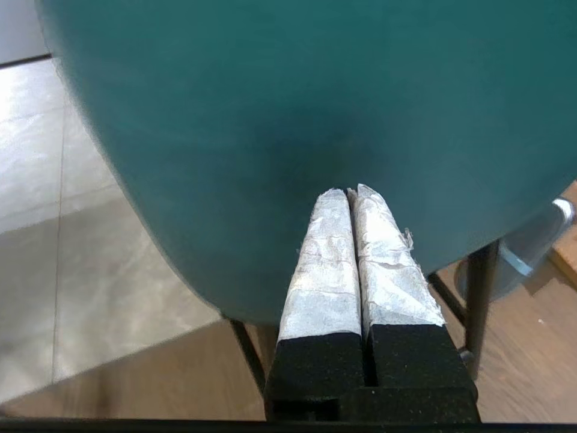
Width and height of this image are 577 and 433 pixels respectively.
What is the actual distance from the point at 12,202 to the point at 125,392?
81.0cm

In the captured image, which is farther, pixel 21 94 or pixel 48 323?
pixel 21 94

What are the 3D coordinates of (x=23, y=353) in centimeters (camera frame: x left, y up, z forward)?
(60.7, -31.6, 93.1)

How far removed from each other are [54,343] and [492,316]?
1026 mm

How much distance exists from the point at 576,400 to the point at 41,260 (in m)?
1.34

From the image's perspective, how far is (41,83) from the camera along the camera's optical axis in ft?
6.03

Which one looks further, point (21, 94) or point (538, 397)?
point (21, 94)

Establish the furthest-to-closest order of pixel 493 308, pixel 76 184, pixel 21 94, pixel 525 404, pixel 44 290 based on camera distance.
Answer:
pixel 21 94, pixel 76 184, pixel 44 290, pixel 493 308, pixel 525 404

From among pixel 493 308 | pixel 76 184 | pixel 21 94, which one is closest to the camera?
pixel 493 308

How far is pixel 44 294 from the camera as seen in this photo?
104.0 cm

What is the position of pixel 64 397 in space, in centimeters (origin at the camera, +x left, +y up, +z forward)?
(47.6, -38.4, 85.4)

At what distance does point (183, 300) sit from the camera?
38.99 inches

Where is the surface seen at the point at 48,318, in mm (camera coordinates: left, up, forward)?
(587, -250, 991)

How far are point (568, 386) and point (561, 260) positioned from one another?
0.861ft

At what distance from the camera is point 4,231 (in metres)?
1.21

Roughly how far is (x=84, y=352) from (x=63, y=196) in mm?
591

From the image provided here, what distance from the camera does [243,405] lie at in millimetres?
807

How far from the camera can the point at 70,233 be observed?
118.6 cm

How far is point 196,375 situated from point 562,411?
2.485ft

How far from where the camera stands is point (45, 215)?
4.075 feet

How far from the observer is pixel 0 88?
182.7 centimetres

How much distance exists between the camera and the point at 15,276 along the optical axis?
1.09m

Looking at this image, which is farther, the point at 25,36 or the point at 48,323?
the point at 25,36
